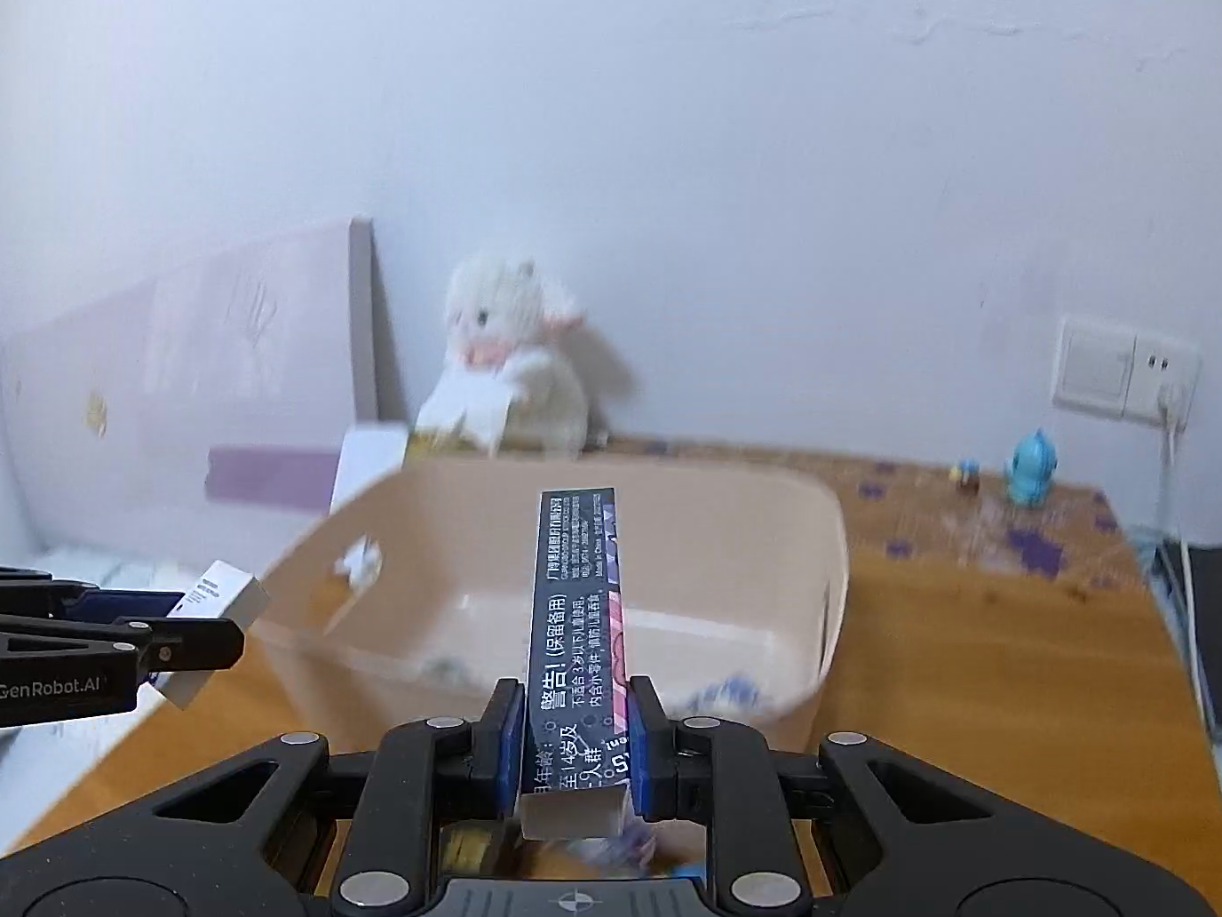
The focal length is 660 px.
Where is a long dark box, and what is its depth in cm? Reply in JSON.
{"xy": [575, 630], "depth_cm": 14.4}
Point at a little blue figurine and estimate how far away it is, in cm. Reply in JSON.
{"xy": [1030, 470], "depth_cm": 50.7}
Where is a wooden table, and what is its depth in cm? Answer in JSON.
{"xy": [980, 665], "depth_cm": 36.7}
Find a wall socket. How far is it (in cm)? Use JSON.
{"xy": [1124, 367], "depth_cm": 46.1}
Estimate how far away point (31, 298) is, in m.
1.067
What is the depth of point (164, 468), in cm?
98.0
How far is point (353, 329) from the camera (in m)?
0.717
